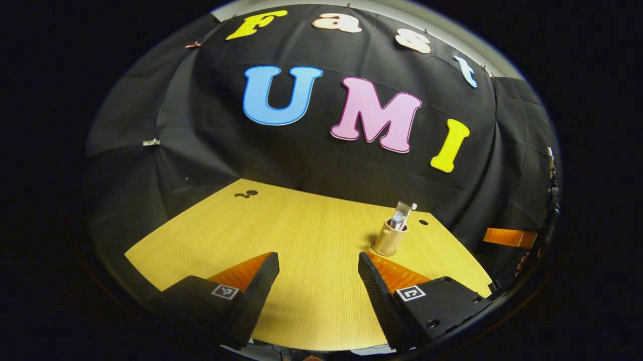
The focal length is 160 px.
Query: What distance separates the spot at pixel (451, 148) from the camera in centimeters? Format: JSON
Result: {"result_cm": 58.7}
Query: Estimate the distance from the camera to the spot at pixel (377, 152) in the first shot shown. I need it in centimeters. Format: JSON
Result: {"result_cm": 65.0}
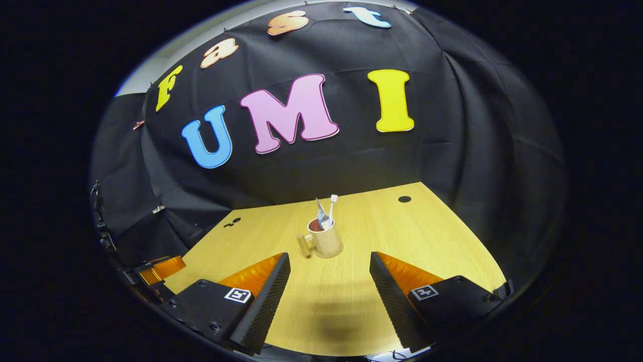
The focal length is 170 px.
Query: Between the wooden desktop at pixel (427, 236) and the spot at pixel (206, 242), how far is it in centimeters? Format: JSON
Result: {"result_cm": 90.6}
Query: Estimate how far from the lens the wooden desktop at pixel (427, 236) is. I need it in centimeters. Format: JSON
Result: {"result_cm": 37.3}
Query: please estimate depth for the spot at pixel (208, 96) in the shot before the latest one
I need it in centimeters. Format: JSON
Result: {"result_cm": 52.5}
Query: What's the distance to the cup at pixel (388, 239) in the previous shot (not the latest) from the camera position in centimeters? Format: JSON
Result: {"result_cm": 42.7}
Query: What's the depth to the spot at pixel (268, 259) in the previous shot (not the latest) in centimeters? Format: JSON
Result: {"result_cm": 12.0}
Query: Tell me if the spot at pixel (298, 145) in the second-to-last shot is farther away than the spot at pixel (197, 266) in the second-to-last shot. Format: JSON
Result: {"result": true}
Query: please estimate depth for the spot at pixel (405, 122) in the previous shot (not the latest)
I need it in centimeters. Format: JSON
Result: {"result_cm": 56.5}
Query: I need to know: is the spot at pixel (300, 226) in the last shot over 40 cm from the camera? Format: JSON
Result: {"result": true}
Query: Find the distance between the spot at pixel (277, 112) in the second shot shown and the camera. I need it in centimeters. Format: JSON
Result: {"result_cm": 56.3}
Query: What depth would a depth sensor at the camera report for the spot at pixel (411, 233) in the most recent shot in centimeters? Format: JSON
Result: {"result_cm": 41.0}
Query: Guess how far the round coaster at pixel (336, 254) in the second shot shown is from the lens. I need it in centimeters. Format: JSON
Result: {"result_cm": 41.9}
